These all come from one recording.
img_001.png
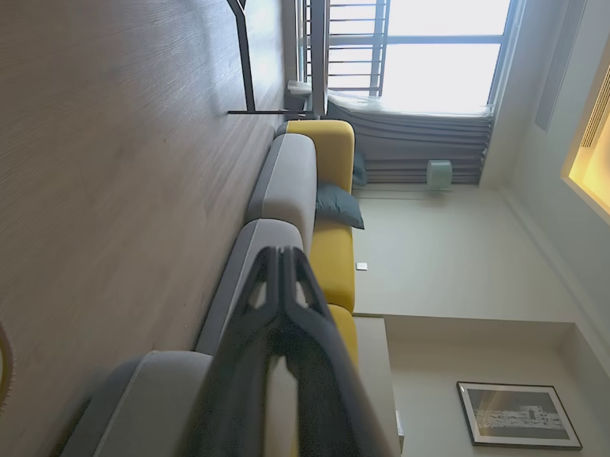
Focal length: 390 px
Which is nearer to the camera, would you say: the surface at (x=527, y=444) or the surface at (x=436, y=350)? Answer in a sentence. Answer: I'd say the surface at (x=527, y=444).
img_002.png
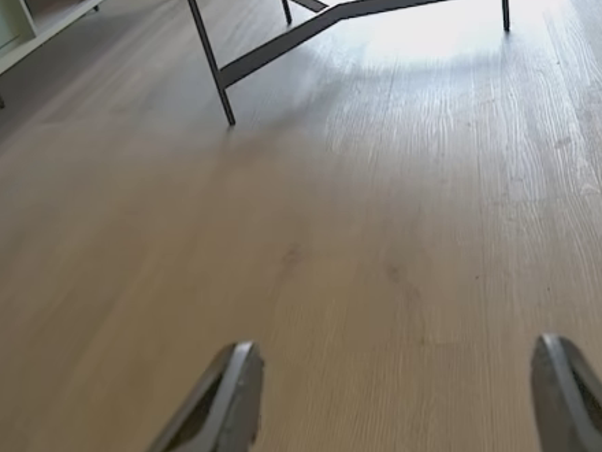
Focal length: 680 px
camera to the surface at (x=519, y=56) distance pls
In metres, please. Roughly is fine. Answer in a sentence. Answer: The surface at (x=519, y=56) sits about 1.4 meters away.
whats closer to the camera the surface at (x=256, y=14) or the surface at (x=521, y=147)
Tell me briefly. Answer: Going with the surface at (x=521, y=147).
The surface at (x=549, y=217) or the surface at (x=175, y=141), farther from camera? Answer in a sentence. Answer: The farther one is the surface at (x=175, y=141).
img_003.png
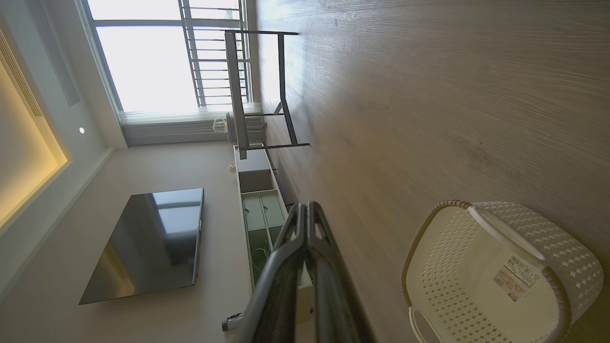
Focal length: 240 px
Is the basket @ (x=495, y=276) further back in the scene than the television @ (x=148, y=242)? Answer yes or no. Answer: No.
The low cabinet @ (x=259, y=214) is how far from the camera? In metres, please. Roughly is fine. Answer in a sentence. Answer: It's 1.8 meters away.
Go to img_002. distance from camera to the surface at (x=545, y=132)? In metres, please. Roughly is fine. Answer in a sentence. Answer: That's 1.1 meters.
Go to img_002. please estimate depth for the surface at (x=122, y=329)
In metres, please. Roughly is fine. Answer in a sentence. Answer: I'd say 1.0 meters.
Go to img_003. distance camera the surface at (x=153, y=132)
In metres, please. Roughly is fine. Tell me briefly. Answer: Around 3.1 meters.
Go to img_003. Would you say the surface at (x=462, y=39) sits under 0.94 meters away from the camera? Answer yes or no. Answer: Yes.
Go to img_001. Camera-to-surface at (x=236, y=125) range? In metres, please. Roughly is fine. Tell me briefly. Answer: 1.8 meters from the camera.
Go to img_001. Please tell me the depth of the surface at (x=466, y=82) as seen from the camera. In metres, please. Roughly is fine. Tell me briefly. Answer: About 3.3 meters from the camera.
